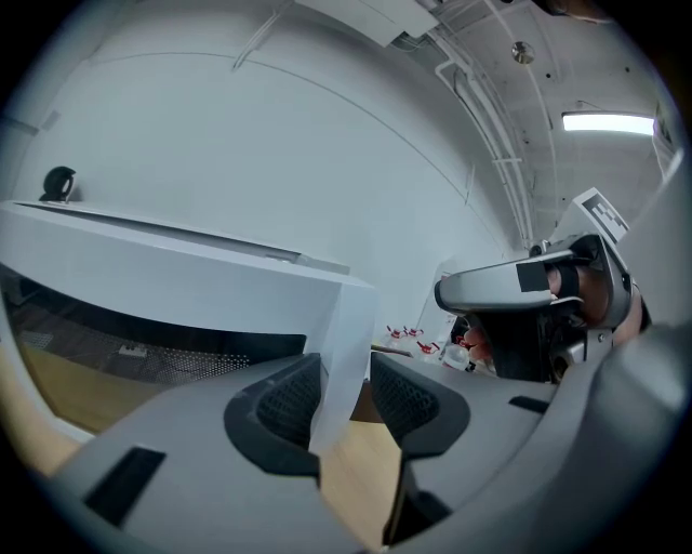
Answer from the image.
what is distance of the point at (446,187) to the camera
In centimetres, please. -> Depth: 162.0 centimetres.
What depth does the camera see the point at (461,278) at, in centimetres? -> Roughly 9.7 centimetres.
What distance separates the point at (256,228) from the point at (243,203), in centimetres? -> The distance is about 16.8 centimetres.
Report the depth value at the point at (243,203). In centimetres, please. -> About 82.8 centimetres from the camera.
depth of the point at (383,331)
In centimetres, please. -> Maybe 162.6 centimetres.
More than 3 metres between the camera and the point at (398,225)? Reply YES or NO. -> NO
